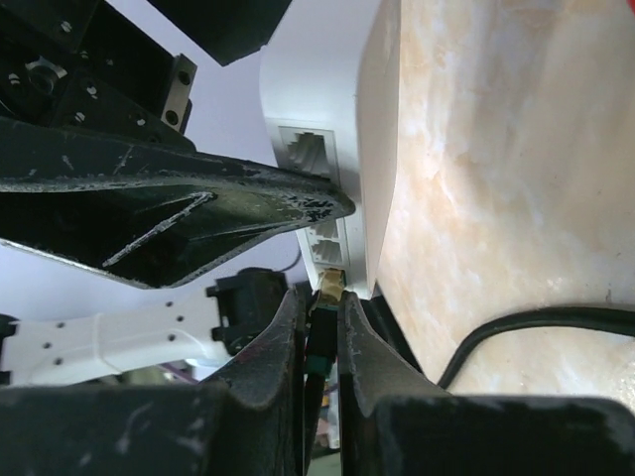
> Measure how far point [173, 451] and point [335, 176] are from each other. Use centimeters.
Roughly 8.6 cm.
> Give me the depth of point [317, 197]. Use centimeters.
I'd say 10.8 cm.
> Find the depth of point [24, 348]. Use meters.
Point [24, 348] sits about 0.402 m away.
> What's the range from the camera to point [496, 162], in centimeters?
It's about 16.7 cm away.
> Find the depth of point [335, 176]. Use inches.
Estimated at 4.3 in.
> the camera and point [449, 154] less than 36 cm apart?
yes
